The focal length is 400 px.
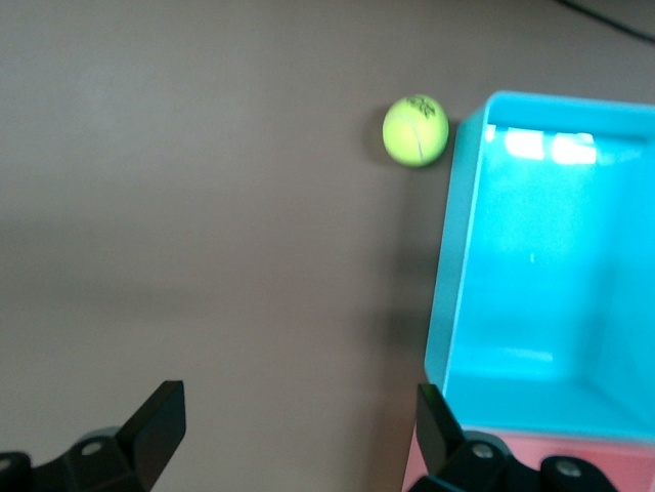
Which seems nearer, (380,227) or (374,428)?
(380,227)

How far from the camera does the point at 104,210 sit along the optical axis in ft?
1.476

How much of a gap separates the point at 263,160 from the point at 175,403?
340 millimetres

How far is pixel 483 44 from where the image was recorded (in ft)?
1.407

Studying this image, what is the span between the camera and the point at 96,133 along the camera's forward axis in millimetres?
434

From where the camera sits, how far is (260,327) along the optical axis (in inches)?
18.93

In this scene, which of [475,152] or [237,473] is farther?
[237,473]

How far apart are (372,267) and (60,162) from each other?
37.2 centimetres

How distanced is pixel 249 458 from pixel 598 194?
542 mm

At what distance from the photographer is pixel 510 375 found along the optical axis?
49.5cm

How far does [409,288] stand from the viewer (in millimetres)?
477

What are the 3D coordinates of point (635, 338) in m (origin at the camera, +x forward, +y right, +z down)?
(0.446, 0.347, 0.104)

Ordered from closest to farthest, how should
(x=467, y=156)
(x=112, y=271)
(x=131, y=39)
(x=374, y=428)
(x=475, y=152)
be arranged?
1. (x=475, y=152)
2. (x=467, y=156)
3. (x=131, y=39)
4. (x=112, y=271)
5. (x=374, y=428)

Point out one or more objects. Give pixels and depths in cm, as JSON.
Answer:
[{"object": "blue bin", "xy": [553, 288], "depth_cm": 48.2}, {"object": "tennis ball", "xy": [416, 131], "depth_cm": 38.6}]

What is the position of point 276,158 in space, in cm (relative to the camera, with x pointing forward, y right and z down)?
(44.5, -6.0, -10.0)

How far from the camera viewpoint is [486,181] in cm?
45.7

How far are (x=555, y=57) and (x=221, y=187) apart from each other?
1.304ft

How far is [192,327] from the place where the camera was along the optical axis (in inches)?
18.83
